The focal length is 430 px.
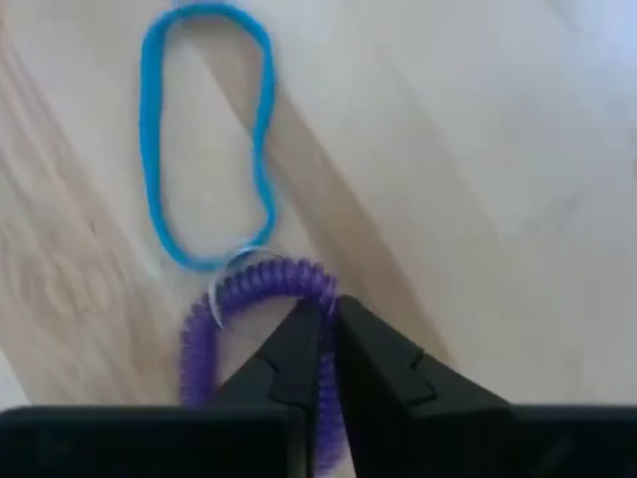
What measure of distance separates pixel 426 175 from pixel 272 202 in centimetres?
4.2

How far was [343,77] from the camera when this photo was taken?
0.387 feet

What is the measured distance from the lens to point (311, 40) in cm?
11.8

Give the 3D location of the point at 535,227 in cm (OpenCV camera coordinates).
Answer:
(5.8, -0.3, 11.9)

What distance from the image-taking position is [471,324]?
11.8 centimetres

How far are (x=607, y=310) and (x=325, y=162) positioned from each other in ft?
0.278

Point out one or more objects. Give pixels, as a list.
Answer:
- blue band [205, 133]
- ring [325, 379]

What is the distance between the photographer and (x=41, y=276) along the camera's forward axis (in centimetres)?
11.4

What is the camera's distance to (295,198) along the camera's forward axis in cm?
11.7

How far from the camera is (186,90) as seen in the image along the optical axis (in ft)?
0.382

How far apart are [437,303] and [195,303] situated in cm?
6.5

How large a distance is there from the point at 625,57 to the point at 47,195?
0.532ft

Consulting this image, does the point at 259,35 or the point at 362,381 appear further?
the point at 259,35

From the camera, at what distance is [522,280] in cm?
11.8

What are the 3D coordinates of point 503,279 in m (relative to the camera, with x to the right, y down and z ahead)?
(0.049, 0.011, 0.118)

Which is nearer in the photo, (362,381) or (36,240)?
(362,381)

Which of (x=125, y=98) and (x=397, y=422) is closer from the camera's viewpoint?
(x=397, y=422)

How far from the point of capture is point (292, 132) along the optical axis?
117mm
